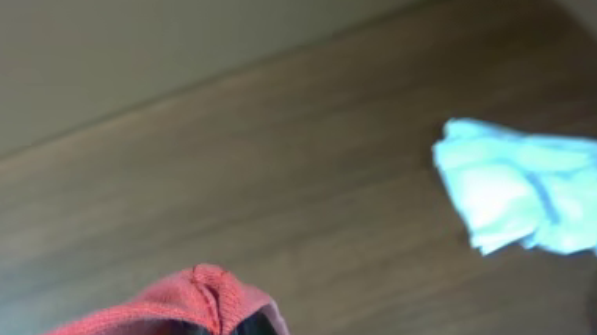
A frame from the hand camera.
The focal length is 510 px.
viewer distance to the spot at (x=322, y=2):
68.6 cm
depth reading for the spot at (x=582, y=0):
71.5 cm
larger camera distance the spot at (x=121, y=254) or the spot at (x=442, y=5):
the spot at (x=442, y=5)
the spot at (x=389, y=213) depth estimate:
61.3 cm
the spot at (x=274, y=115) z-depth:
69.5 cm
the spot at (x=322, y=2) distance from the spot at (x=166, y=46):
21.8 cm
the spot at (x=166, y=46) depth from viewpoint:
64.0 cm
